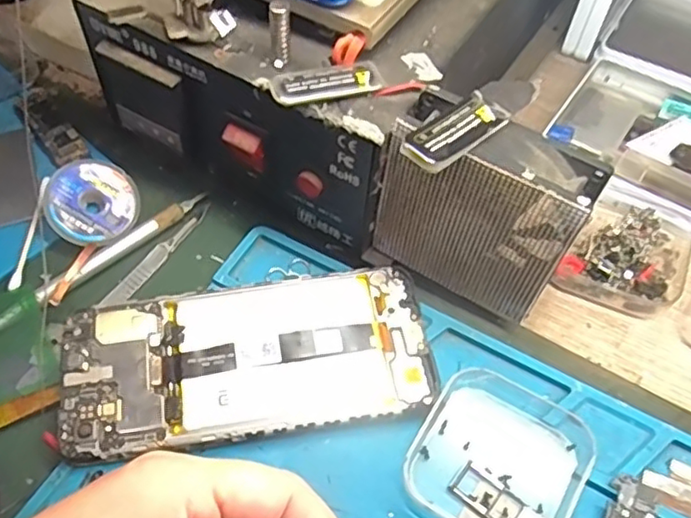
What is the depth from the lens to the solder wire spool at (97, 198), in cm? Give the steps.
Opposite edges: (42, 204), (140, 204)
Actual span across the view ≈ 5.0 cm
Span in the image = 140 - 42 = 98 px
Focal length ≈ 640 px
Distance = focal length * actual span / span in the image = 640 * 5.0 / 98 = 32.7 cm
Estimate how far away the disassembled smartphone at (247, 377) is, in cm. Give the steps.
Opposite edges: (59, 399), (428, 342)
Actual span across the view ≈ 16.6 cm
Span in the image = sqrt((428 - 59)^2 + (399 - 342)^2) = 373 px
Distance = focal length * actual span / span in the image = 640 * 16.6 / 373 = 28.5 cm
